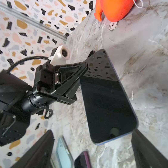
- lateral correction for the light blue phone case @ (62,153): left
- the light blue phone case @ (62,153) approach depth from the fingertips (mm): 166
